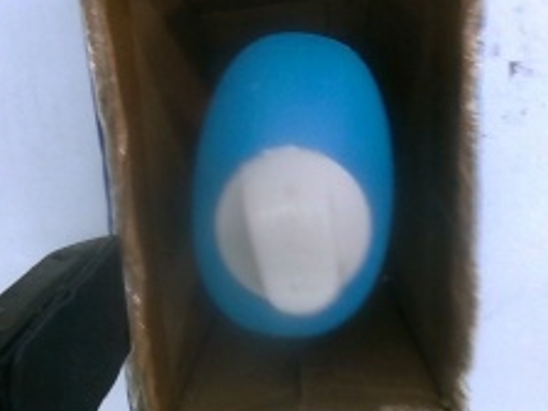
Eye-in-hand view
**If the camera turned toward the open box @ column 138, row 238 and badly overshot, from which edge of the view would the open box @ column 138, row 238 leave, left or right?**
Right.

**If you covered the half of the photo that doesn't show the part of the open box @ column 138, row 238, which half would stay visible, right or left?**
Left.

